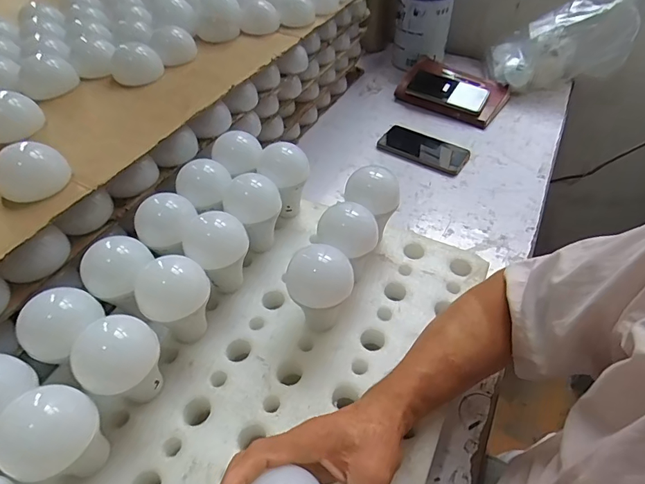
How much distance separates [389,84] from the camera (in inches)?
38.41

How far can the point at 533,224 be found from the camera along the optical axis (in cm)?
67.1

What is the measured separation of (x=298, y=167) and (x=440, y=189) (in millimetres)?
299

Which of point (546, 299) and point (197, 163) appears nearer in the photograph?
point (546, 299)

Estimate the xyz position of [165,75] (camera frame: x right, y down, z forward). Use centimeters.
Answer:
(-21.6, -22.9, 60.5)

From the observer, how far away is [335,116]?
2.804ft

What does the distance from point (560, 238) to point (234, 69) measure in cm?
109.4

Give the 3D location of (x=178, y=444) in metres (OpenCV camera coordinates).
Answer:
(-0.129, 0.183, 0.395)

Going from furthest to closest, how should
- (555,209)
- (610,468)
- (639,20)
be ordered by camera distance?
1. (555,209)
2. (639,20)
3. (610,468)

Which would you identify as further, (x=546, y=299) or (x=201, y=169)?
(x=201, y=169)

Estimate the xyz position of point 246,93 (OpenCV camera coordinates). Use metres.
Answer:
(-0.108, -0.213, 0.624)

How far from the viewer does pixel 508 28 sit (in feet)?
3.35

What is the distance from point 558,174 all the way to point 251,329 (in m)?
0.97

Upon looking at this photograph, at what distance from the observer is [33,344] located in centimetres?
38.0

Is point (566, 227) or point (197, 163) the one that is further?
point (566, 227)

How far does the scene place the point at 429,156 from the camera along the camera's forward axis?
2.875 ft

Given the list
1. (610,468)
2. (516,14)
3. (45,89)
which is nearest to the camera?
(610,468)

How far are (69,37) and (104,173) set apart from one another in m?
0.30

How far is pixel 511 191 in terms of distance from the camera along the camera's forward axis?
2.387ft

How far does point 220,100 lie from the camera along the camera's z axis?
58.2 centimetres

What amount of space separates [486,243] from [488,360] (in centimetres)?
30.1

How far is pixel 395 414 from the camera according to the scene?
0.33 meters

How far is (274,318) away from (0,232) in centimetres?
27.2
